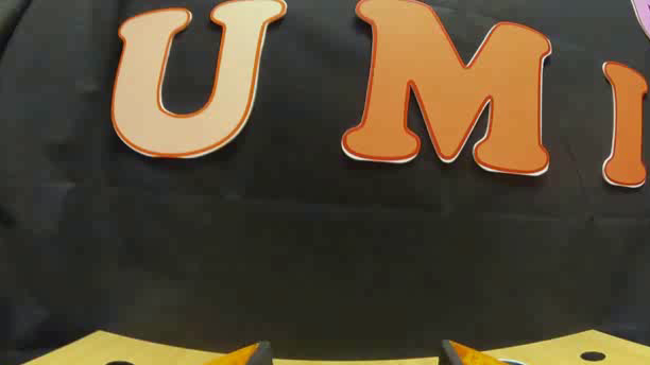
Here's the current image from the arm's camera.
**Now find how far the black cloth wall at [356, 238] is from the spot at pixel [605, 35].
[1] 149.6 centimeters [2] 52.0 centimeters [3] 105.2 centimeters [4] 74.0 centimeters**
4

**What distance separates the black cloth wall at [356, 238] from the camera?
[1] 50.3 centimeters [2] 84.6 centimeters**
1

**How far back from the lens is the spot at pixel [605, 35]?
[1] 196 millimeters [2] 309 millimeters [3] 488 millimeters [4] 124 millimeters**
3

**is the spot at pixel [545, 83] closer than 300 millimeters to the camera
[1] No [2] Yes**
1

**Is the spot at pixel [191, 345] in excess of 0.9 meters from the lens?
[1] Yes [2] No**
2

